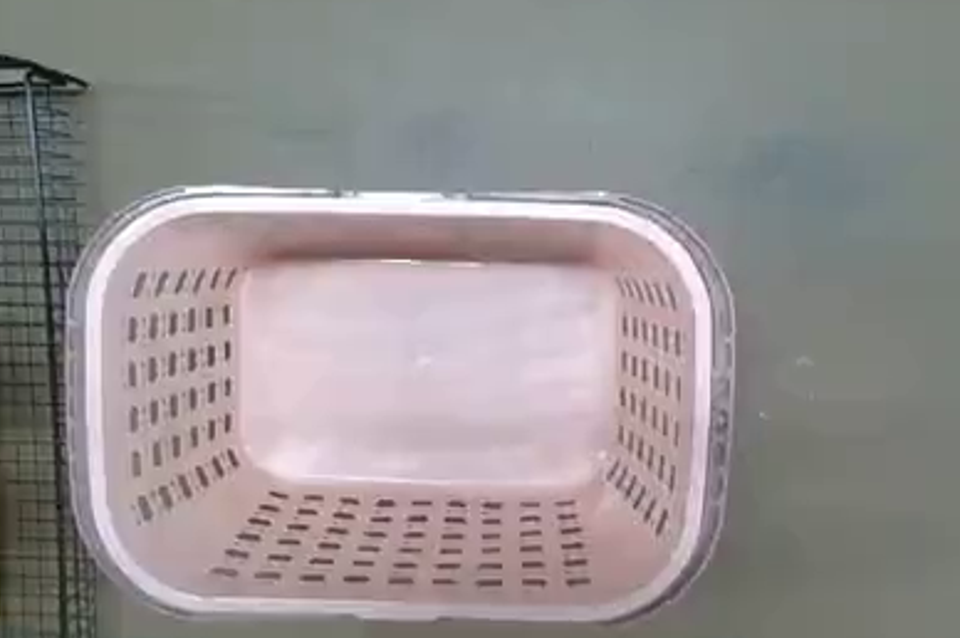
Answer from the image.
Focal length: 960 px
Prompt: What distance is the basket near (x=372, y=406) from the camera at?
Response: 60.2 cm

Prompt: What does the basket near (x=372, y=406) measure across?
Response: 19.5 cm

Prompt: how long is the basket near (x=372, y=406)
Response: 29.7 cm

